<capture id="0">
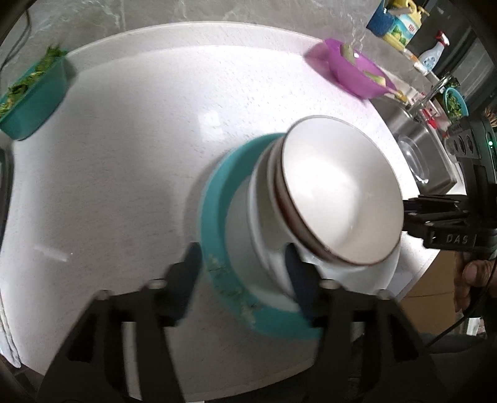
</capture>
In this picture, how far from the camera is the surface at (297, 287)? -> The surface at (297, 287) sits about 8.8 cm away.
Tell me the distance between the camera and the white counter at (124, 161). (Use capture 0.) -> 16.4 cm.
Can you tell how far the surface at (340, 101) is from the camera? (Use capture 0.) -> Roughly 30.5 cm from the viewpoint.
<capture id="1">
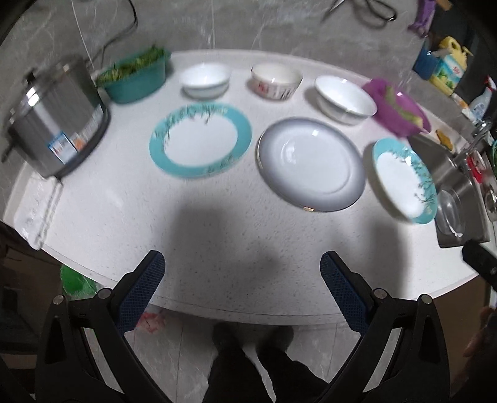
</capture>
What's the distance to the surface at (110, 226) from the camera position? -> It's 29.6 cm away.
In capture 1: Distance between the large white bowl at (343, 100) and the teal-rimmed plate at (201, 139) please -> Somewhere around 41.5 cm.
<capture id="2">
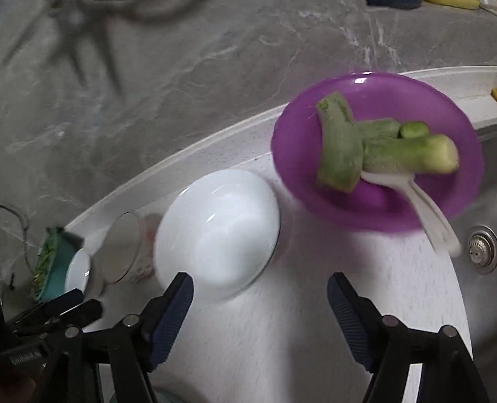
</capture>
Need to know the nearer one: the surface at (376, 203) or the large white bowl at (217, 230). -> Pretty sure it's the surface at (376, 203).
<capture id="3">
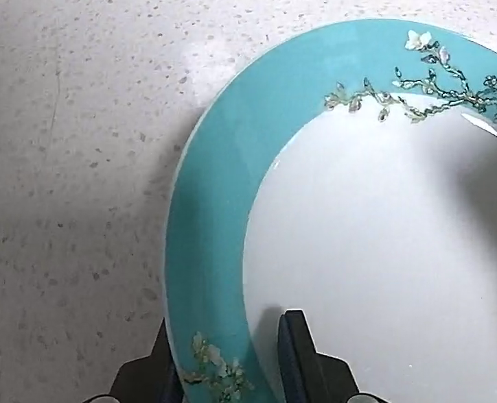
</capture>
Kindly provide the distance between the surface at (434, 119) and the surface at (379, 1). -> ~12.5 cm
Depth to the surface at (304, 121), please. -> The depth is 16.8 cm.
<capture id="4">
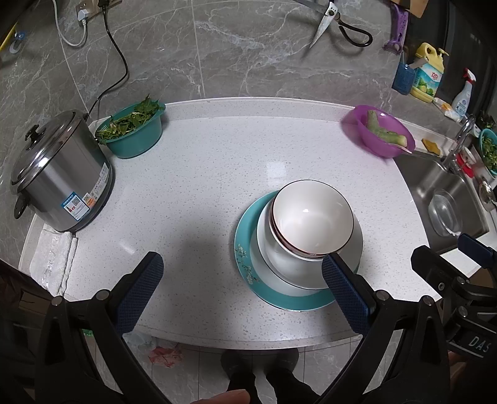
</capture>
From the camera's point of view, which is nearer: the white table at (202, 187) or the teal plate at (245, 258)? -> The teal plate is closer to the camera.
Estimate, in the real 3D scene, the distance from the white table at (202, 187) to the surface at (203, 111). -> I get 24.4 cm.
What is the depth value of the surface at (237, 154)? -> Approximately 40.6 cm.
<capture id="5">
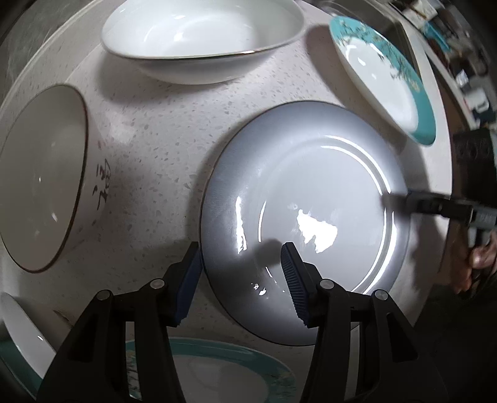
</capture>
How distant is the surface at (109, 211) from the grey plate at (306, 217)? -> My estimate is 17.7 cm.
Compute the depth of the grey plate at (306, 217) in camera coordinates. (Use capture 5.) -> Approximately 17.1 cm.
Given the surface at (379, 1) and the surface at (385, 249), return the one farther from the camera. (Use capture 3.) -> The more distant is the surface at (379, 1).
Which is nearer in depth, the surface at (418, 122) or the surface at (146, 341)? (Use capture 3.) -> That's the surface at (146, 341).
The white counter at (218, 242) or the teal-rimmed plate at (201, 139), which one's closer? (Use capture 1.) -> The white counter sits closer.
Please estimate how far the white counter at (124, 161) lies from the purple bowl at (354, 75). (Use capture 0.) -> Roughly 46.2 cm.
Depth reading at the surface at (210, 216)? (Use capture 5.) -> It's about 14.2 cm away.
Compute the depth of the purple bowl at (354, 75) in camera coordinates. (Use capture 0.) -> It's about 30.5 cm away.
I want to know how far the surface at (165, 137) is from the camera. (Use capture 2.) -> Roughly 27.4 cm from the viewpoint.
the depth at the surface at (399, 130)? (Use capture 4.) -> Roughly 39.0 cm from the viewpoint.
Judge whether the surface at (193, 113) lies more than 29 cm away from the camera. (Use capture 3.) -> No.
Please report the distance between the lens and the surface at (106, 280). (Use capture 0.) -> 12.2 cm or so.
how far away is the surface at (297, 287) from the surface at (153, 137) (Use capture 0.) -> The distance is about 19.4 cm.
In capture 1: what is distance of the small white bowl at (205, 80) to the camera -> It's about 42.5 cm away.
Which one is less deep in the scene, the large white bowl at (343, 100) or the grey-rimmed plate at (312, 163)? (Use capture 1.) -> The grey-rimmed plate, it seems.
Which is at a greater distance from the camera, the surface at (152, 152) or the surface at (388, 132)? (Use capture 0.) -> I'd go with the surface at (388, 132).
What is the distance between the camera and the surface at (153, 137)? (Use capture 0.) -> Somewhere near 18.1 cm.
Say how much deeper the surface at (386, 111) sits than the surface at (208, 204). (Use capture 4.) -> 7.4 cm more distance.
